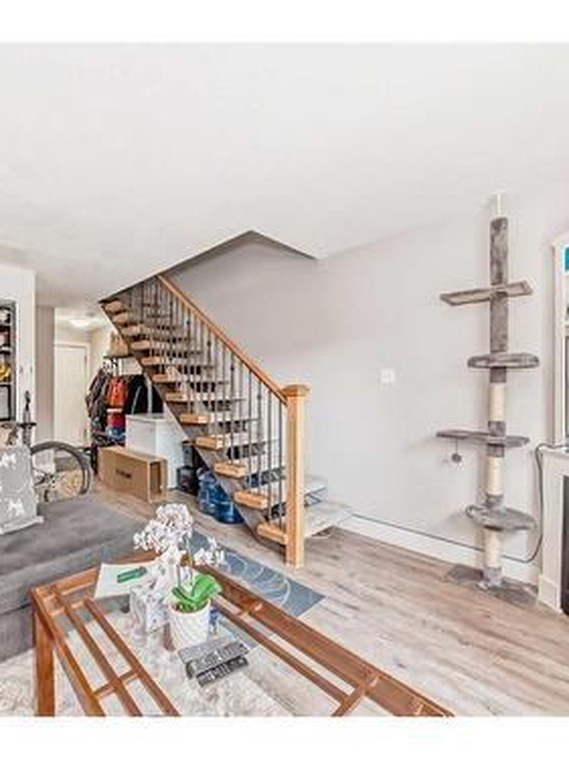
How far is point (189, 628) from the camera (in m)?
1.139
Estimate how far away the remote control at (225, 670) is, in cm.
105.3
